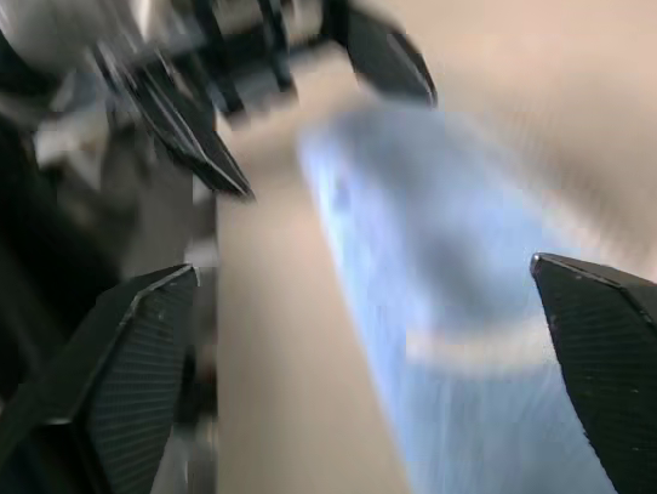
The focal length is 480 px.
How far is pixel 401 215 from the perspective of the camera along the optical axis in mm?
259

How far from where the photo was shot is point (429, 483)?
0.165 m

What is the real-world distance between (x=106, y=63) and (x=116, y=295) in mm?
130

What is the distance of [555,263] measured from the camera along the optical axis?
0.094m

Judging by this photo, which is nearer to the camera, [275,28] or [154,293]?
[154,293]

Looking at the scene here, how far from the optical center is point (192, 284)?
3.84 inches

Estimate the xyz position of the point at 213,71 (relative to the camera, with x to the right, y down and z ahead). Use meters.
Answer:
(-0.047, -0.072, 0.196)

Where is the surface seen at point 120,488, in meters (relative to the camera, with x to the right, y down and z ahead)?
(-0.028, 0.032, 0.063)

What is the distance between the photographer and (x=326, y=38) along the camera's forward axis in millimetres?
206

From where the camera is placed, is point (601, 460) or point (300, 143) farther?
point (300, 143)

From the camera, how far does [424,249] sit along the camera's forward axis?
235mm

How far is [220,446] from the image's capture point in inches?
8.62

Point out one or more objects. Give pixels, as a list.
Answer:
- towel [463, 319]

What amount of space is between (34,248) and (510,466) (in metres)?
0.595

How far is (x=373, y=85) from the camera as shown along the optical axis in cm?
19.0

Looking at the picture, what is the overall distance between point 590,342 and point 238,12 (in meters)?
0.169

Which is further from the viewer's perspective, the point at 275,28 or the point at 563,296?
the point at 275,28

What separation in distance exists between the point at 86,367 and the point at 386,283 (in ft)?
0.595
